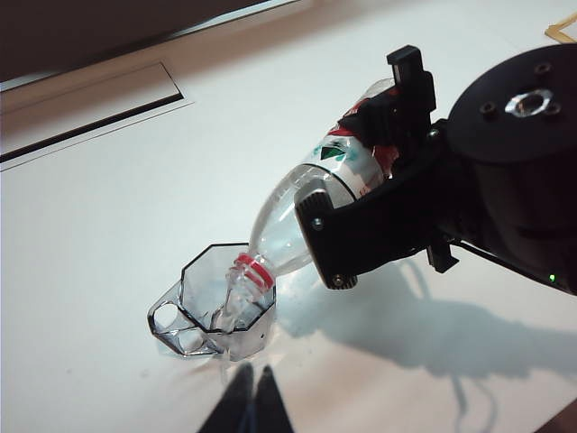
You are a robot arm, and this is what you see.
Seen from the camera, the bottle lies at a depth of 272 millimeters.
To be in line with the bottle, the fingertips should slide 45 millimeters right.
